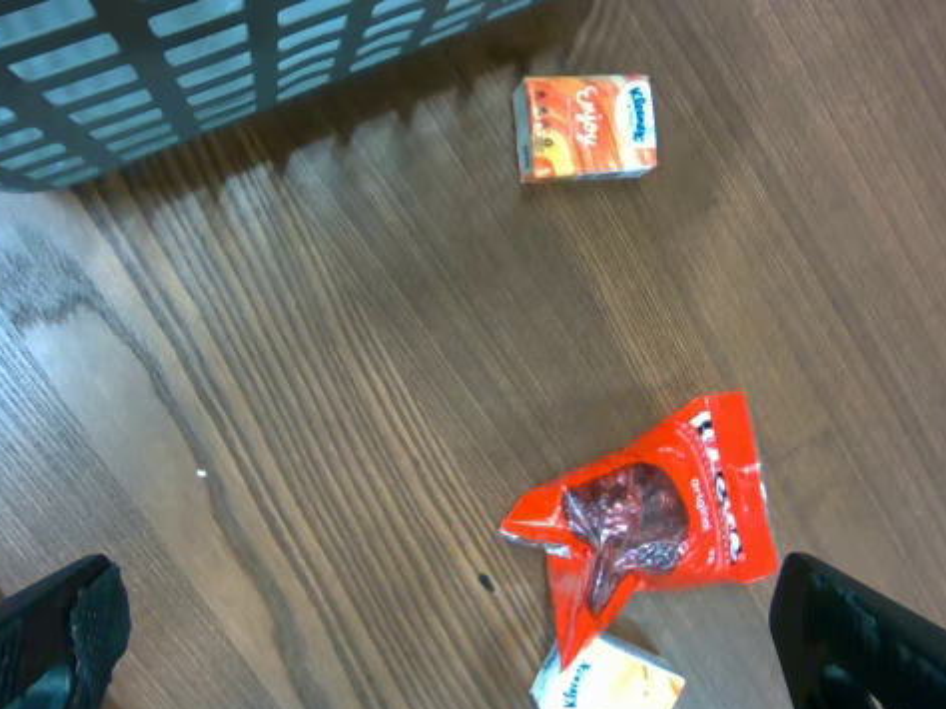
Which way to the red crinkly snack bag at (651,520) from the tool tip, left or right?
The red crinkly snack bag is positioned to the gripper's right.
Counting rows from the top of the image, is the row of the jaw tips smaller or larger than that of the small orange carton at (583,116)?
The row number is larger for the jaw tips.
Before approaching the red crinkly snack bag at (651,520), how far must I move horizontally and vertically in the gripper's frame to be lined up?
To center the red crinkly snack bag at (651,520) on the tool axis, the gripper moves 108 millimeters to the right and 154 millimeters down.
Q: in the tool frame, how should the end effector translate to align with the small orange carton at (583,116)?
For a straight-on approach to the small orange carton at (583,116), shift the end effector 73 millimeters to the right and 37 millimeters up.
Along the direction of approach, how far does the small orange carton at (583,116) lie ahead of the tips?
Depth-wise, along the approach, the small orange carton at (583,116) lies in front of the fingers by 299 millimeters.
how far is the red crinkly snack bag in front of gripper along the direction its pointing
Along where the gripper points, the separation between its tips and the red crinkly snack bag is 200 millimeters.
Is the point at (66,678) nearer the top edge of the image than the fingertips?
No.
